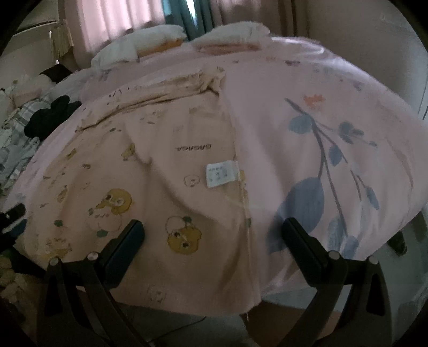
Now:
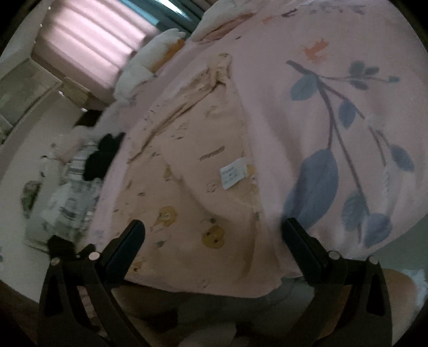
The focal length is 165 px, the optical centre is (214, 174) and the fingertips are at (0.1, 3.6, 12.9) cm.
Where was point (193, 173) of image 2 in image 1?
[167, 161]
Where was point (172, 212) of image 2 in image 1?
[126, 197]
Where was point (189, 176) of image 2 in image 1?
[161, 163]
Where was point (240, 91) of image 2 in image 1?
[231, 104]
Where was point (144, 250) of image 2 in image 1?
[75, 236]
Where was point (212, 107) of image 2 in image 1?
[199, 107]
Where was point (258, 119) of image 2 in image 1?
[252, 134]
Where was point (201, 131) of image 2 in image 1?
[182, 124]
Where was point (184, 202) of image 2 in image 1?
[148, 191]
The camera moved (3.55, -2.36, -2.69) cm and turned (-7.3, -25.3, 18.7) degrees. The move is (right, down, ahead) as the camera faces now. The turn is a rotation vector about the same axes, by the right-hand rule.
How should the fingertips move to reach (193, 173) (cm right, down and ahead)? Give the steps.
Match in image 1: (167, 161)
Lens distortion: small
With the camera's turn undone = (167, 161) rotated by (7.3, 25.3, -18.7) degrees = (235, 144)
Shift in x = 235 - 193 = 42 px
Pixels from centre = 235 - 214 = 21 px
Depth = (focal length * move right - pixels from centre * move ahead) / shift = (165 * 3.55 - 21 * (-2.69)) / 42 = (585.75 - (-56.49)) / 42 = 642.24 / 42 = 15.3 cm
Right of the camera = (x - centre x) * depth / focal length = (193 - 214) * 15.3 / 165 = -1.9 cm
Down from the camera = (y - centre y) * depth / focal length = (173 - 174) * 15.3 / 165 = -0.1 cm
Offset = (right, down, depth) - fingertips = (-1.9, -0.1, 15.3) - (0.1, 3.6, 12.9) = (-2.0, -3.7, 2.4) cm
Between the fingers? no
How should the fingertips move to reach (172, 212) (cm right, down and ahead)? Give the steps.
Match in image 1: (126, 197)
Lens distortion: too large to triangulate
Depth by eye ≈ 15.7 cm
Right of the camera ≈ -4.2 cm
Down from the camera ≈ 3.7 cm
Offset = (right, down, depth) - fingertips = (-4.2, 3.7, 15.7) - (0.1, 3.6, 12.9) = (-4.3, 0.1, 2.8) cm
Between the fingers? no
